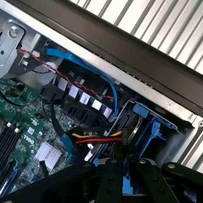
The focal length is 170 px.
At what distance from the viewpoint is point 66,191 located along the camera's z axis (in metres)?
0.09

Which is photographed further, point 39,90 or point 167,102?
point 39,90

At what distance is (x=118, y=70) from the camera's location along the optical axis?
16.8 centimetres

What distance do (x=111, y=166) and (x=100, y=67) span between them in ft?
0.34

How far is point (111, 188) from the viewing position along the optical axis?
76mm

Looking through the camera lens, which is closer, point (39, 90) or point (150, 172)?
point (150, 172)

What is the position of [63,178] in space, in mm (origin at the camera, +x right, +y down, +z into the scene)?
(-20, 40, 88)

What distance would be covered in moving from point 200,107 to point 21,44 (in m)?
0.27

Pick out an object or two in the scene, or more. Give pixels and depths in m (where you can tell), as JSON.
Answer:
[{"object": "blue drive cage", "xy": [156, 135]}, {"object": "case wall", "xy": [146, 59], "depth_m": 0.162}, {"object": "disk", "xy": [118, 122], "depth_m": 0.190}, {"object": "blue data cable", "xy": [75, 59]}]

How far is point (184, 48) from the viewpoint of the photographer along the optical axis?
0.32m

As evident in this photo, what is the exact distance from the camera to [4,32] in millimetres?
277

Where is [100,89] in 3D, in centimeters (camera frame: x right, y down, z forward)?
(-0.1, -1.6, 23.4)

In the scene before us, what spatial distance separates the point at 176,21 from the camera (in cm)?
32.4

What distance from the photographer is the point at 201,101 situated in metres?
0.15

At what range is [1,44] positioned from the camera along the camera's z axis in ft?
0.91

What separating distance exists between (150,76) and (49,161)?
0.28 m

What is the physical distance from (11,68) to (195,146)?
0.36 m

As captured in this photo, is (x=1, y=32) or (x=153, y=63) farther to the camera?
(x=1, y=32)
